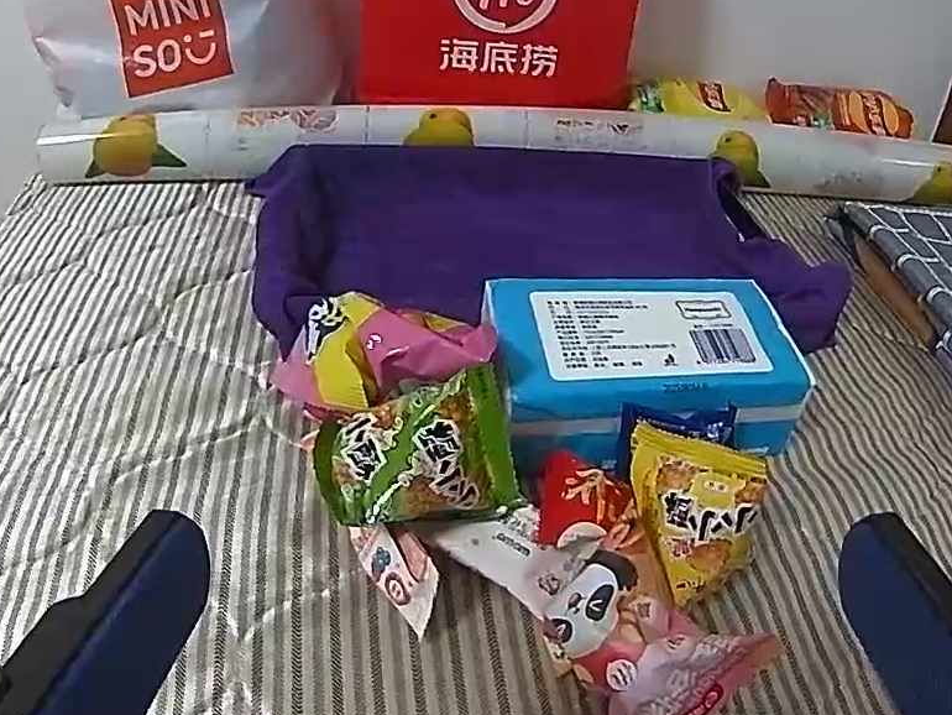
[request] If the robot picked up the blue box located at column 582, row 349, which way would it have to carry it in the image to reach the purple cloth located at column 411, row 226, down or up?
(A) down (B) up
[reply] B
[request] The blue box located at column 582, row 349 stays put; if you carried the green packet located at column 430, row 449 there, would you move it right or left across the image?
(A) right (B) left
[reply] A
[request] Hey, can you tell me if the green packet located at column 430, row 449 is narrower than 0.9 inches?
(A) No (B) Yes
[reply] A
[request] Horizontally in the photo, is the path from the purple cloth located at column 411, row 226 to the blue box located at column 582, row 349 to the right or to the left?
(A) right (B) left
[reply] A
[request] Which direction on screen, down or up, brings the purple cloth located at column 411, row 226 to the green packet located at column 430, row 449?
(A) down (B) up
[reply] A
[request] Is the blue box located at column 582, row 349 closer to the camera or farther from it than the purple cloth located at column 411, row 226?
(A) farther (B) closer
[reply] B
